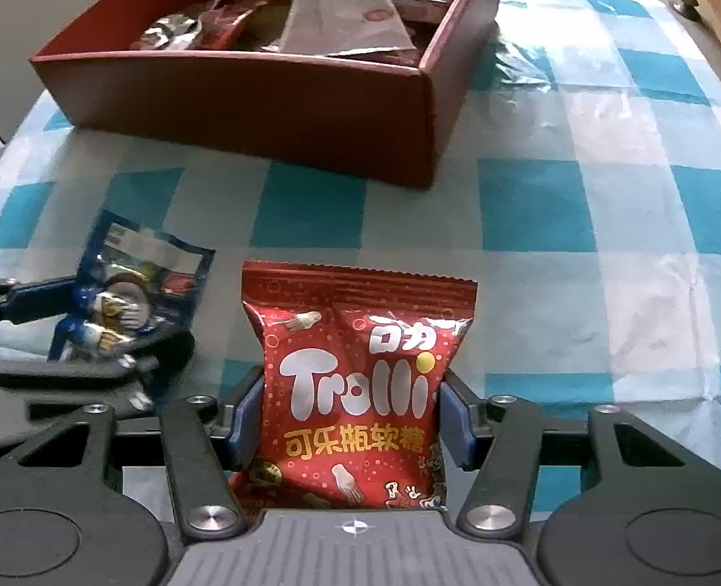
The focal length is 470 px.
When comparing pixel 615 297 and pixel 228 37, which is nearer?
pixel 615 297

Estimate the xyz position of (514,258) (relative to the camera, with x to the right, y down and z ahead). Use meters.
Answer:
(0.067, -0.015, 0.198)

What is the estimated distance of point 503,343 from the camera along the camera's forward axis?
18.3 cm

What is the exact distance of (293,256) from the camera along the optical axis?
21.0cm

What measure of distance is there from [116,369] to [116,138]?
202 mm

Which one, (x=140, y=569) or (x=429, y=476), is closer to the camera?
(x=140, y=569)

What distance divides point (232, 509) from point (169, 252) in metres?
0.164

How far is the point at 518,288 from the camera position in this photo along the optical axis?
0.192m

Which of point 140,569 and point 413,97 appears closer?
point 140,569

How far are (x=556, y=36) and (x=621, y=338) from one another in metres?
0.213

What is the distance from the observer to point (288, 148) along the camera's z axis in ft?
0.734

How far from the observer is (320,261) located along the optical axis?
0.206 m

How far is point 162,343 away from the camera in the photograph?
0.171 meters

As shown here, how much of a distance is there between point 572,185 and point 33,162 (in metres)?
0.364

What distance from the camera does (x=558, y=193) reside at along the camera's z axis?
208mm

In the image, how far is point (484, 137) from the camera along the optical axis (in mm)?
229

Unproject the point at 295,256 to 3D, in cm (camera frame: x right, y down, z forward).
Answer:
(-2.9, -1.6, 20.9)

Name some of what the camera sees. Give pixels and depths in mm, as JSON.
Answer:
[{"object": "red candy bag", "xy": [356, 386], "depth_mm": 120}]
